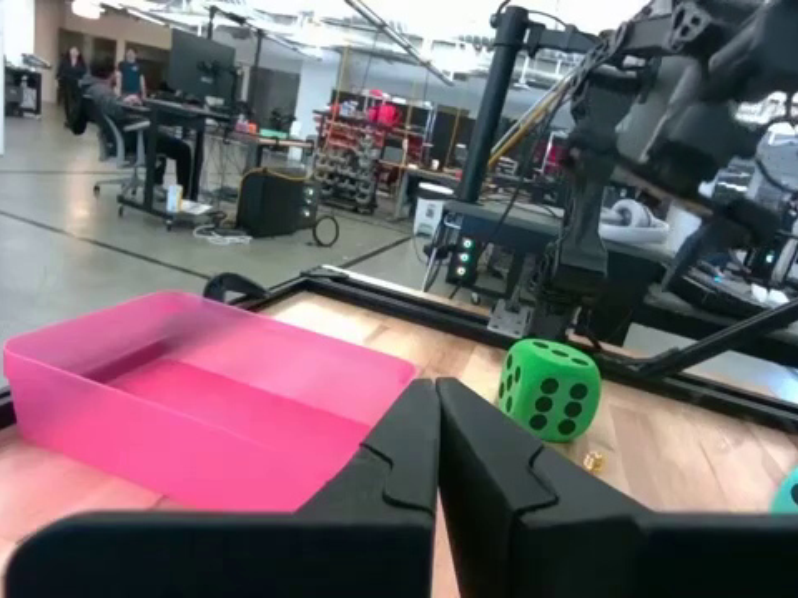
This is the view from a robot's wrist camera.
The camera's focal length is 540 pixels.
How far is the green die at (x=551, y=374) from the fingertips along the camera's axes (x forward, y right, z down)? Express x, y, z in cm as the signed offset from the fingertips to it.
(38.8, 14.1, 4.6)

